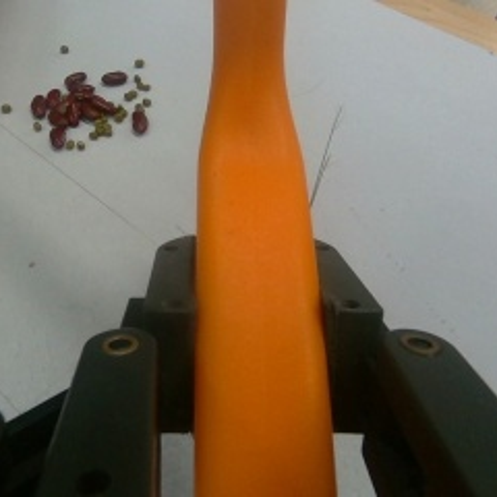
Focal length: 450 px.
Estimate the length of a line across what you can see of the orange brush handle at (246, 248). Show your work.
Real span: about 2.3 cm
Opposite edges: (197, 248), (313, 248)
Span in pixels = 313 - 197 = 116 px
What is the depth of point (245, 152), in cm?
10.3
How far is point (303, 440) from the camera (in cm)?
7.0
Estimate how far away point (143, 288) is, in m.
0.206
